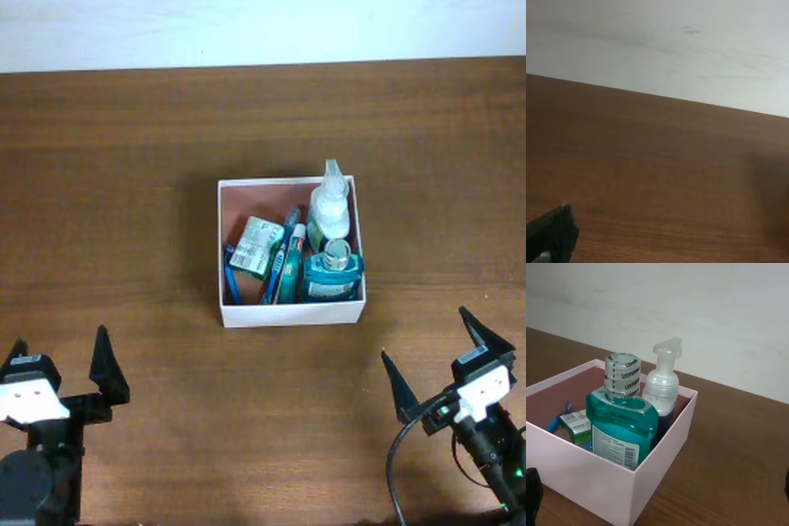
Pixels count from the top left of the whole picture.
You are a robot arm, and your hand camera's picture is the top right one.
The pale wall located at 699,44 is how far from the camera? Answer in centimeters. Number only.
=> 54.4
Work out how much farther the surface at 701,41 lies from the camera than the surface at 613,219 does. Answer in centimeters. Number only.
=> 24.4
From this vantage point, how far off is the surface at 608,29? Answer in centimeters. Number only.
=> 56.7
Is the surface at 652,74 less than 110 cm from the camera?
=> Yes.
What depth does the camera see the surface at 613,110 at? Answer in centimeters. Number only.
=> 53.4
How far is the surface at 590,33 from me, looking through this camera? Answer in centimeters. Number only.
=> 57.9
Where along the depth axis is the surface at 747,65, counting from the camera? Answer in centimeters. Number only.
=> 54.5
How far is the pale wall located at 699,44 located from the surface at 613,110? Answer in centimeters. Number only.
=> 24.7
